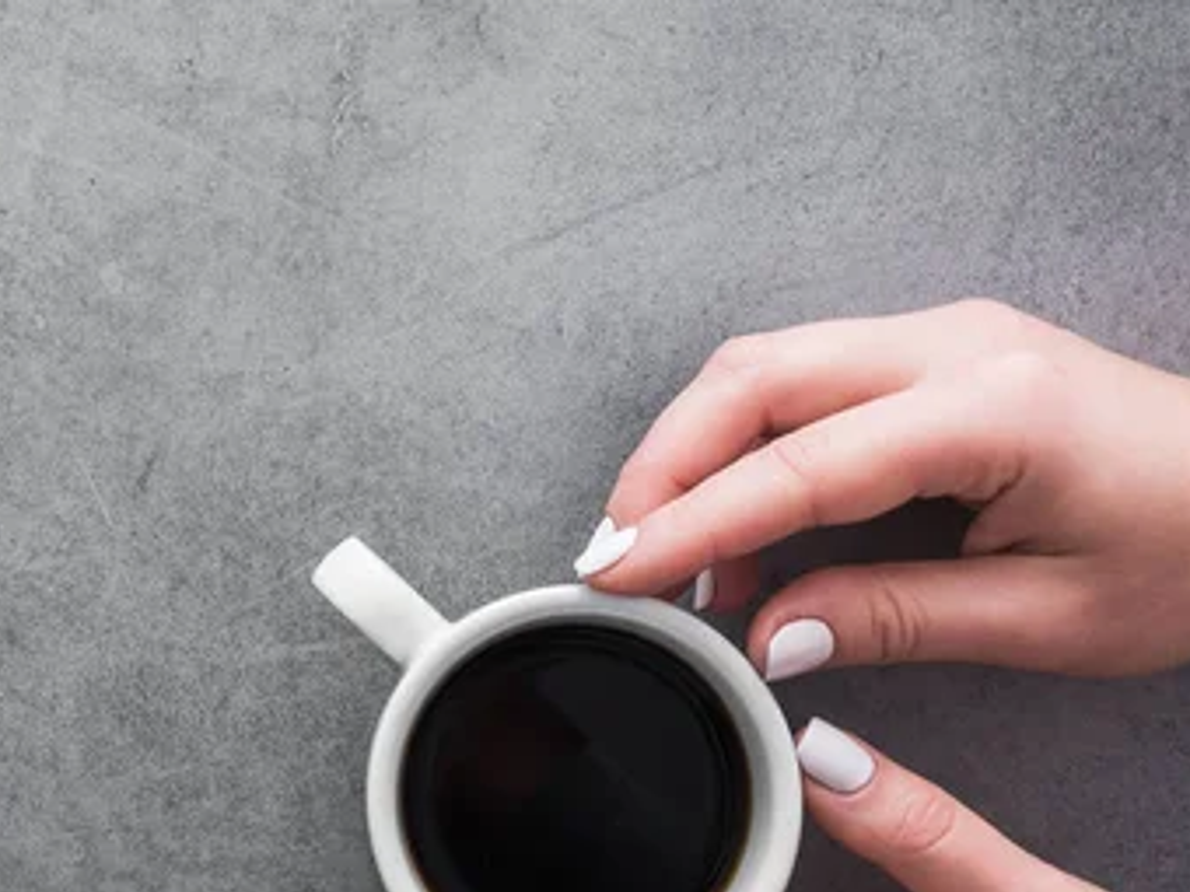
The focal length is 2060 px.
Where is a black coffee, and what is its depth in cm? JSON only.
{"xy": [575, 795], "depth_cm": 41.6}
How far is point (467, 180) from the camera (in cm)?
44.6
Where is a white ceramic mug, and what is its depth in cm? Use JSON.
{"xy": [474, 634], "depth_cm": 38.1}
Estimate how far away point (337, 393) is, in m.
0.447
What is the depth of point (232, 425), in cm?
44.7
